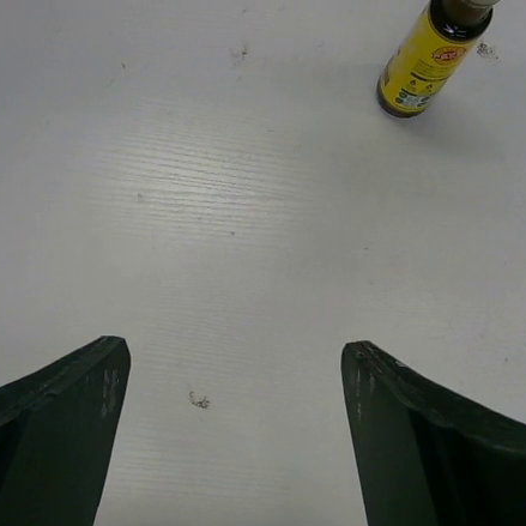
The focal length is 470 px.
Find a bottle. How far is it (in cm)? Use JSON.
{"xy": [448, 29], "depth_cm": 26.4}
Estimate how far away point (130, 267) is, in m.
0.35
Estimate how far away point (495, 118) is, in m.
0.37
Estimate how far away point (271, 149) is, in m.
0.36
